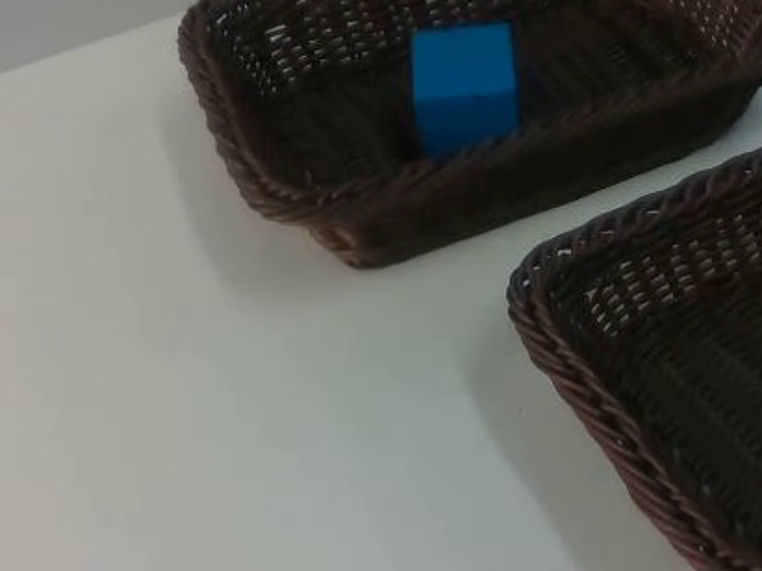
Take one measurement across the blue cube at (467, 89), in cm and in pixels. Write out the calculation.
True size ≈ 4.8 cm
Edge pixels: (414, 95), (516, 84)
Apparent size = √((516 - 414)² + (95 - 84)²) = 103 px
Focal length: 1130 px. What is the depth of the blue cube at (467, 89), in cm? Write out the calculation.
Distance from the camera = focal length × true size / apparent size = 1130 × 4.8 / 103 = 52.7 cm
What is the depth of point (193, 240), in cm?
58.7
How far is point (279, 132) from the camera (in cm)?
60.8
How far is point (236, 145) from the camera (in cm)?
52.0
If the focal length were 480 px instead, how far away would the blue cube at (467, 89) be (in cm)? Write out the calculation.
Distance from the camera = focal length × true size / apparent size = 480 × 4.8 / 103 = 22.4 cm
